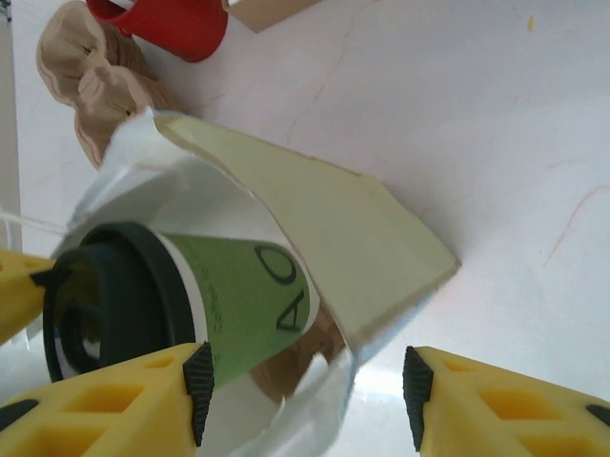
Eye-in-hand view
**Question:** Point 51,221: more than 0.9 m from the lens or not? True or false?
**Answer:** False

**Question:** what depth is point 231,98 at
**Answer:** About 0.441 m

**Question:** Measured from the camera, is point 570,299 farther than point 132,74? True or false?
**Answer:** False

